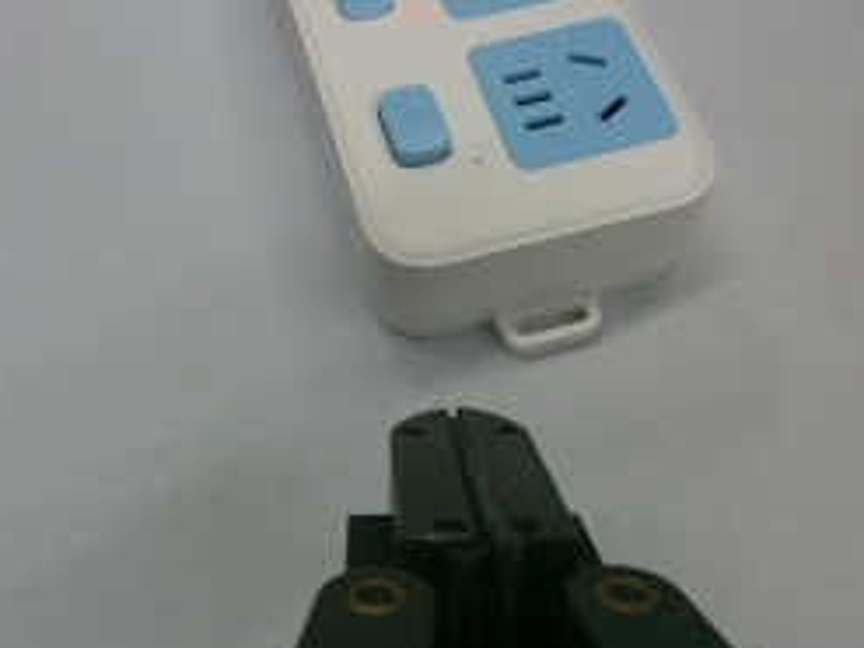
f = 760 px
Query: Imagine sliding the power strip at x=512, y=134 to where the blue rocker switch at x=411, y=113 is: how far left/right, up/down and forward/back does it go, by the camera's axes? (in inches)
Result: 0.8 to the left; 0.2 up; 0.1 forward
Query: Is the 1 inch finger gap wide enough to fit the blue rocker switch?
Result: yes
